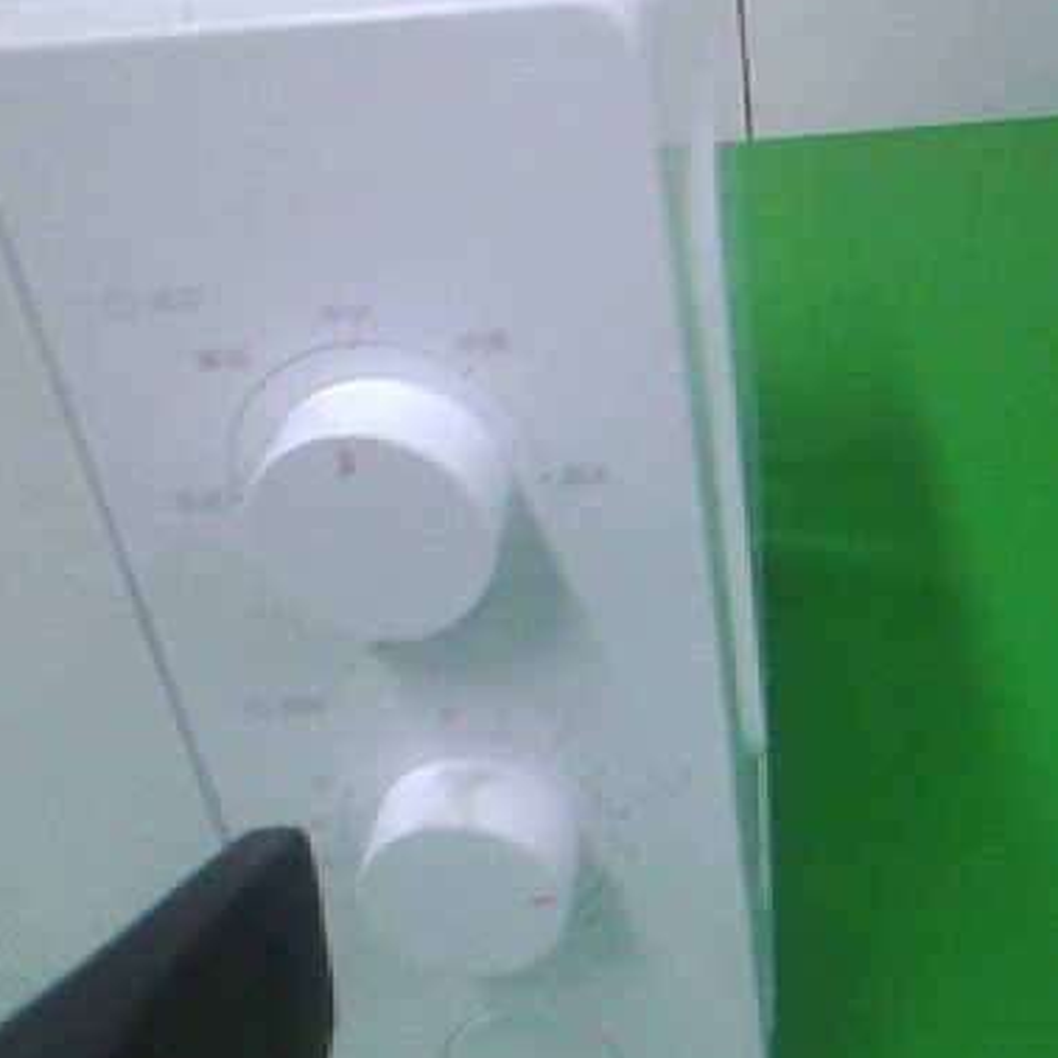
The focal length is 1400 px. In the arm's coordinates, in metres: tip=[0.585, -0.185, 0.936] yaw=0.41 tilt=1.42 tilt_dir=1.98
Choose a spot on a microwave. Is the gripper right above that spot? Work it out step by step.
Microwave: at (272, 426)
Going straight down, the gripper lands: below the picture
Offset right in the picture ≈ -0.059 m
Offset up in the picture ≈ 0.098 m
Picture right, in the arm's axes = (cos(yaw), sin(yaw)) = (cos(0.41), sin(0.41)) = (0.917, 0.399)
Picture up, in the arm's axes = (-sin(yaw), cos(yaw)) = (-0.399, 0.917)
Move = offset right * picture right + offset up * picture up = -0.059 * (0.917, 0.399) + 0.098 * (-0.399, 0.917) = (-0.093, 0.066) m
Target = tip + move = (0.585, -0.185) + (-0.093, 0.066) = (0.492, -0.119) m
Distance to move = sqrt((-0.093)^2 + 0.066^2) = 0.114 m
Lined up (within 0.02 m)? 0.114 >= 0.02, so no
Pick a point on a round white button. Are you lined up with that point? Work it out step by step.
Round white button: at (376, 499)
Going straight down, the gripper lands: below the picture
Offset right in the picture ≈ -0.043 m
Offset up in the picture ≈ 0.085 m
Picture right, in the arm's axes = (cos(yaw), sin(yaw)) = (cos(0.41), sin(0.41)) = (0.917, 0.399)
Picture up, in the arm's axes = (-sin(yaw), cos(yaw)) = (-0.399, 0.917)
Move = offset right * picture right + offset up * picture up = -0.043 * (0.917, 0.399) + 0.085 * (-0.399, 0.917) = (-0.073, 0.061) m
Target = tip + move = (0.585, -0.185) + (-0.073, 0.061) = (0.512, -0.124) m
Distance to move = sqrt((-0.073)^2 + 0.061^2) = 0.095 m
Lined up (within 0.02 m)? 0.095 >= 0.02, so no
